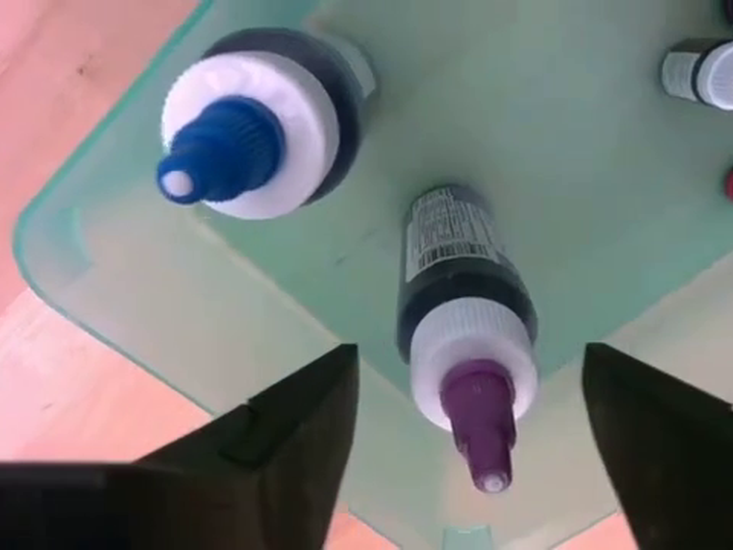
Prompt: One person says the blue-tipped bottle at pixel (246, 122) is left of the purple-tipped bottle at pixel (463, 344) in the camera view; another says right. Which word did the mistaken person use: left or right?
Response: right

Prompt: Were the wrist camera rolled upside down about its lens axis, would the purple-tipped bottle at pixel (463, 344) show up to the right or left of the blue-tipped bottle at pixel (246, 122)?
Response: left

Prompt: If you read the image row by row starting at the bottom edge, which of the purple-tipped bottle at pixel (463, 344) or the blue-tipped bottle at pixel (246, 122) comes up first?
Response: the purple-tipped bottle

